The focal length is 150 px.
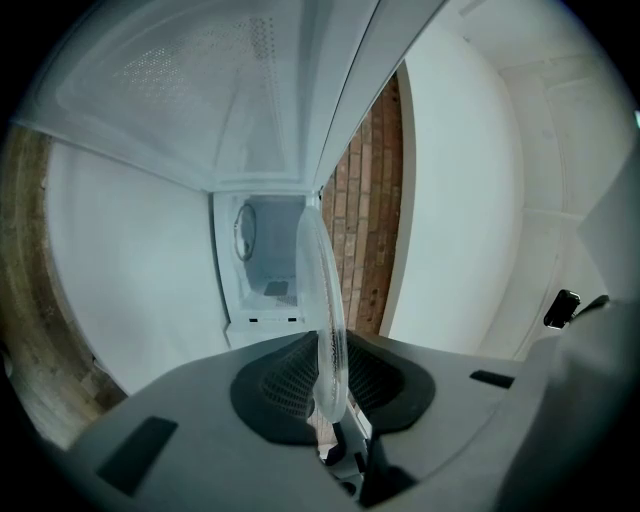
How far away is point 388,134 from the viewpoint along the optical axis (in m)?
0.62

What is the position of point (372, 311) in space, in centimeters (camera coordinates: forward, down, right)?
(86.3, 34.2, 29.6)

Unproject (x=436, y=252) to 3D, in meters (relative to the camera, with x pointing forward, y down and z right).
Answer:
(0.694, -0.015, 0.598)

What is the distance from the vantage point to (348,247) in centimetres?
72.8

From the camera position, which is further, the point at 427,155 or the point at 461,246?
the point at 461,246

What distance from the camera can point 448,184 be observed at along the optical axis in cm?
61.2

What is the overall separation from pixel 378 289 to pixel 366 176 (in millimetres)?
608

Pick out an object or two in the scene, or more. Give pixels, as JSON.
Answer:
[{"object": "plate", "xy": [325, 300]}]

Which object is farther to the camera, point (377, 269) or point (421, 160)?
point (377, 269)

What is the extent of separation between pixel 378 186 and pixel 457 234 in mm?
549

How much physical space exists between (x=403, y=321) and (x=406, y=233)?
0.51 meters

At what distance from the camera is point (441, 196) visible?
619mm

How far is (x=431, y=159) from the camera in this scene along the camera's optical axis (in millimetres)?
562

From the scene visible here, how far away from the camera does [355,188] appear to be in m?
0.66

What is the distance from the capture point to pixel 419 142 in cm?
53.2

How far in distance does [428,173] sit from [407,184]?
0.13m

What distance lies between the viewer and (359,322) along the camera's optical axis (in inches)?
34.13
